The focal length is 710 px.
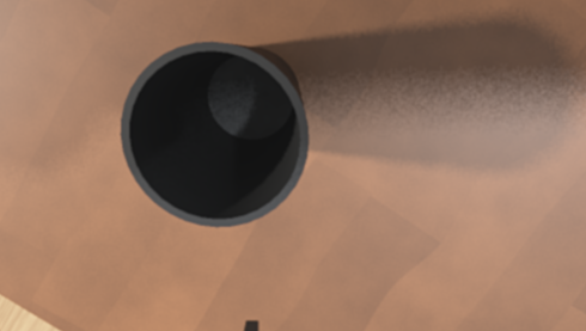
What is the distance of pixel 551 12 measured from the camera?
0.31m

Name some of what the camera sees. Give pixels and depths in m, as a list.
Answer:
- cup (215, 133): 0.323 m

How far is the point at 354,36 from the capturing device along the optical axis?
0.32 meters

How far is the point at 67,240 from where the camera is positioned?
1.176ft

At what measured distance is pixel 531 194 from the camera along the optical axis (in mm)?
332

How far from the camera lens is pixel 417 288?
34.9cm

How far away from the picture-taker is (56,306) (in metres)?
0.37

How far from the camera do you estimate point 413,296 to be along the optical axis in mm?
350

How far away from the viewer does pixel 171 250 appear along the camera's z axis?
355mm
